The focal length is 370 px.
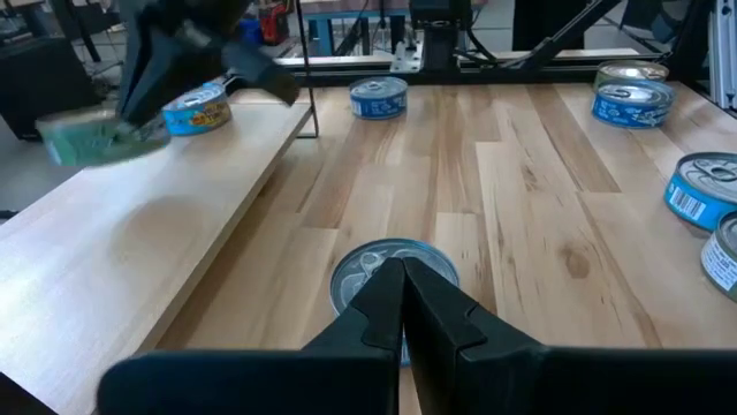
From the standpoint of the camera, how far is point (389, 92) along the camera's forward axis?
0.522 meters

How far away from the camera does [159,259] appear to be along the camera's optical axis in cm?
26.3

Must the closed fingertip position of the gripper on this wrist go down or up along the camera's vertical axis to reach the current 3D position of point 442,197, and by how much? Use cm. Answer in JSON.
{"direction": "up", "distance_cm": 3.2}

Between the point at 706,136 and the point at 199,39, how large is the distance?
0.533 meters

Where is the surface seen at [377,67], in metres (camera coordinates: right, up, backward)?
(0.012, 0.259, -0.672)

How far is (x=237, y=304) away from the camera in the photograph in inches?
11.06

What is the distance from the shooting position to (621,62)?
53.4 centimetres

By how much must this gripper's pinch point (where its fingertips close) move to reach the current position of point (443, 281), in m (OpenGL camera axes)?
(0.007, 0.003, 0.022)

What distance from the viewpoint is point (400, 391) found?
22.1 centimetres

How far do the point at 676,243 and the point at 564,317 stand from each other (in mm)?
130

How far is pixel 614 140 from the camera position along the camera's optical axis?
17.12 inches

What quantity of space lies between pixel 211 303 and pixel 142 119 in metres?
0.148

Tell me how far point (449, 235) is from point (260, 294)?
0.164m

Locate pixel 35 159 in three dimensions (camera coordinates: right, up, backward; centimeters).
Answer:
(-233.4, 35.8, -256.9)

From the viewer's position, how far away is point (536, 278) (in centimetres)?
28.0

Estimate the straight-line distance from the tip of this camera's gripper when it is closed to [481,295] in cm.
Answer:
18.1

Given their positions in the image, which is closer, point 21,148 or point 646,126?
point 646,126

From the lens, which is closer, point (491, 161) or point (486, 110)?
point (491, 161)

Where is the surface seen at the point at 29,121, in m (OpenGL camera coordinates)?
(-2.568, 0.673, -2.781)

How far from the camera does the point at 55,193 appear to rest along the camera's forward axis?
1.126ft

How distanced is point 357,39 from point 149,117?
2.675 meters

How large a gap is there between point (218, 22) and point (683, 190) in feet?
1.277

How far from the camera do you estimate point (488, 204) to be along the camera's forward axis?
0.355 meters

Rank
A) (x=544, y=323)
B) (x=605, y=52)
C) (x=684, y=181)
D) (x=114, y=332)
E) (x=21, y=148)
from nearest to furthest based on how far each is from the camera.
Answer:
(x=114, y=332) → (x=544, y=323) → (x=684, y=181) → (x=605, y=52) → (x=21, y=148)

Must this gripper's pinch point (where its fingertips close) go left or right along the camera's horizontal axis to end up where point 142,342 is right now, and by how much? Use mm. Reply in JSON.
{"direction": "left", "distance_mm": 139}

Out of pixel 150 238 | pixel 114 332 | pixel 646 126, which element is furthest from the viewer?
pixel 646 126
